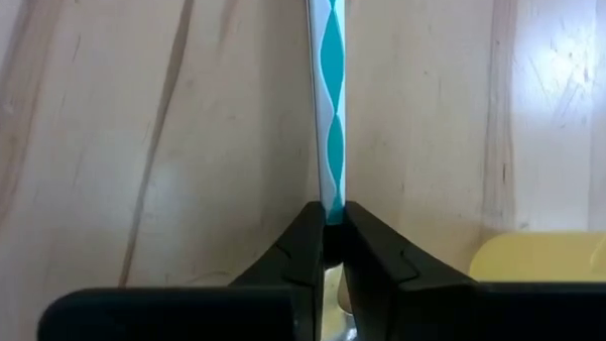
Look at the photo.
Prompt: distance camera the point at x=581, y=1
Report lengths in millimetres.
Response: Around 144 millimetres.

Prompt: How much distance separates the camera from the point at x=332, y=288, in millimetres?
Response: Around 108 millimetres.

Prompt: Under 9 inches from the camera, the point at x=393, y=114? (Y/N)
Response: Y.

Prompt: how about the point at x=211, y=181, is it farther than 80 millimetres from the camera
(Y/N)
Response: Y.

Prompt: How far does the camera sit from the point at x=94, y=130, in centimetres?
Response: Around 9.7 centimetres.

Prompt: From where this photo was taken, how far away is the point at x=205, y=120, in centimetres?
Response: Around 10.4 centimetres.

